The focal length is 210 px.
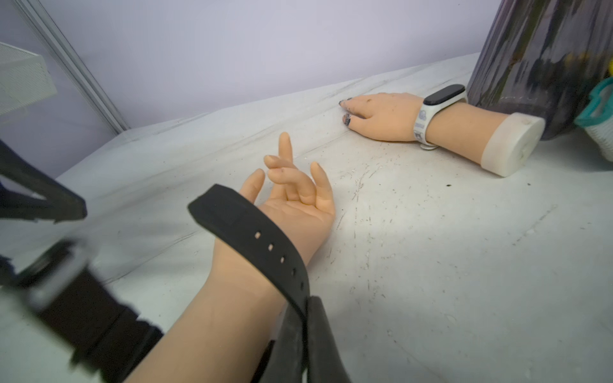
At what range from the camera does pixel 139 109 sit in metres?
0.62

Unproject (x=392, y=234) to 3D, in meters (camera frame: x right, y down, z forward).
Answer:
(0.074, 0.036, 0.177)

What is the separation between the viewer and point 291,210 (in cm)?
17.0

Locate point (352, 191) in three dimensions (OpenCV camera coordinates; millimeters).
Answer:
(52, 4, 225)

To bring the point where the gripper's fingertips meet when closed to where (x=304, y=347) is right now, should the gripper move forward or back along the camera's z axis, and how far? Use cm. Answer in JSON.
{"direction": "back", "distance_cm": 2.3}

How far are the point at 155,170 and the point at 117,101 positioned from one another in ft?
1.37

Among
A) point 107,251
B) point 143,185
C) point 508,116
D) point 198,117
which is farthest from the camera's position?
point 198,117

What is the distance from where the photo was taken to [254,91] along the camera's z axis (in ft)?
1.82

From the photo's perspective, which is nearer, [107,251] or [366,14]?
[107,251]

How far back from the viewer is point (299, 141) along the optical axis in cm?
33.0

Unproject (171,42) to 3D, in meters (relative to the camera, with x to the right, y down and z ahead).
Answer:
(-0.312, -0.321, 0.508)

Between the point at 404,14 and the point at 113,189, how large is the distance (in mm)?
618

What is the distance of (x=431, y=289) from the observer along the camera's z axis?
0.14 metres

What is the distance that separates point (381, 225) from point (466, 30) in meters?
0.49

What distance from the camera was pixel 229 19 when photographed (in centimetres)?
46.8

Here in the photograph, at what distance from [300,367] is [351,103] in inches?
12.78

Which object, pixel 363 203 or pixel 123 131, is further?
pixel 123 131

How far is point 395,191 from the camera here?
8.29 inches

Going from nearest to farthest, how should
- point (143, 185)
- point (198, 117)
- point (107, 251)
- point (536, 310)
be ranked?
point (536, 310)
point (107, 251)
point (143, 185)
point (198, 117)

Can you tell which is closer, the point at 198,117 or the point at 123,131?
the point at 198,117

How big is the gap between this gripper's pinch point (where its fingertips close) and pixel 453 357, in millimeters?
89

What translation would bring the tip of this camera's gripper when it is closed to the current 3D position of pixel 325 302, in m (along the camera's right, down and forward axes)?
(0.015, 0.024, 0.055)

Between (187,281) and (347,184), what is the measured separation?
17.6 cm

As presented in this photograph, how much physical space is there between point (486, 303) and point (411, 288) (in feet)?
0.13

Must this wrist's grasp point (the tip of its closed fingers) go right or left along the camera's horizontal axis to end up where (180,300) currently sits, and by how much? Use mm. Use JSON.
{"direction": "left", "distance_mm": 101}

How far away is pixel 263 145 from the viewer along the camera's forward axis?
351mm

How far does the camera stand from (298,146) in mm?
323
